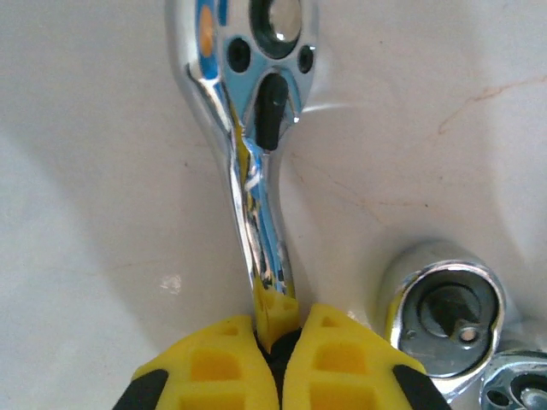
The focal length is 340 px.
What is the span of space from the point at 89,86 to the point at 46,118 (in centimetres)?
1.3

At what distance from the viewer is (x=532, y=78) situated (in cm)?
7.4

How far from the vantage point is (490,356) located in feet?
0.264

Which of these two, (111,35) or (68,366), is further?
(68,366)

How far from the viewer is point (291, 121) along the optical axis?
0.214 ft

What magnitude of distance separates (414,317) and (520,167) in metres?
0.044

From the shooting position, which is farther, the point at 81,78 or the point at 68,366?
the point at 68,366

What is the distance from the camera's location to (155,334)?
9.4 centimetres

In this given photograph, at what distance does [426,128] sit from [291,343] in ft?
0.193

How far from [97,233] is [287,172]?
0.167 ft

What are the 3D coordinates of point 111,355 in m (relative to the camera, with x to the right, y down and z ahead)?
(-0.047, 0.044, 0.097)

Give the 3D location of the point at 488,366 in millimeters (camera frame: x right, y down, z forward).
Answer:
(56, 42, 87)

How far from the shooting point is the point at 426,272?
3.03 inches

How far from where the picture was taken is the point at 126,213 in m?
0.083

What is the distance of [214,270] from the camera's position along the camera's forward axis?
0.088 meters

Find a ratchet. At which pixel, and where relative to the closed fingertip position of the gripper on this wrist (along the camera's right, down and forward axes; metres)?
[257, 196], offset (-0.005, -0.036, -0.024)

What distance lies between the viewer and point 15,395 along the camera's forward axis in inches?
3.97
